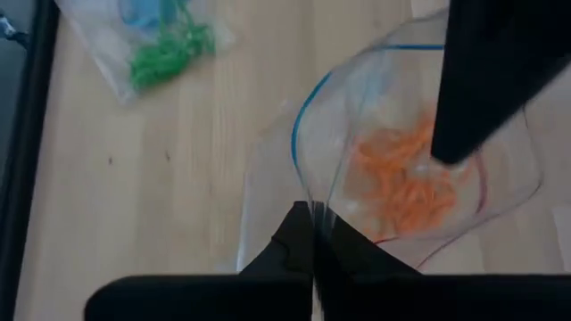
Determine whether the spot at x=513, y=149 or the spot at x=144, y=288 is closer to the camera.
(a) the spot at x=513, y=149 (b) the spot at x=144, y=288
(b)
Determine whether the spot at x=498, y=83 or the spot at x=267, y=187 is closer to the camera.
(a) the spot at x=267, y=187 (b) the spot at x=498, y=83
(b)
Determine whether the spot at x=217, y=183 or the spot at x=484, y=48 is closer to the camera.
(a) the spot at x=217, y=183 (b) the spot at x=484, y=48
(b)
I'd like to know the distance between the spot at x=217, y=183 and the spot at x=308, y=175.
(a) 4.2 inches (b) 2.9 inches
(a)
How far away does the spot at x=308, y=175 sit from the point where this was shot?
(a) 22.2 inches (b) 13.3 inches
(b)
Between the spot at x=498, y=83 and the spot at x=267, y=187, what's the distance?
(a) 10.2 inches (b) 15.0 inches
(a)
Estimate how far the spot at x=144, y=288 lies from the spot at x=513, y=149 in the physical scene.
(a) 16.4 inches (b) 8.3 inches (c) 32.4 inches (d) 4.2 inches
(a)
